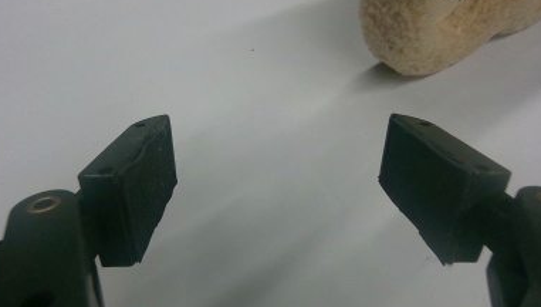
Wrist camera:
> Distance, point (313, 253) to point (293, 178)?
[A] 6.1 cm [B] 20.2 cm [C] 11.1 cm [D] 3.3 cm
D
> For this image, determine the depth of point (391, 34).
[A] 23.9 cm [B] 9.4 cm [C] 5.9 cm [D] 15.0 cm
D
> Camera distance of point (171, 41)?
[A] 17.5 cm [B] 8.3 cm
A
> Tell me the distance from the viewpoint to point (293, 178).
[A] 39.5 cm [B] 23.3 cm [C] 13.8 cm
C
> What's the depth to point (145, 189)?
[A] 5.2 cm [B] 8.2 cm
B
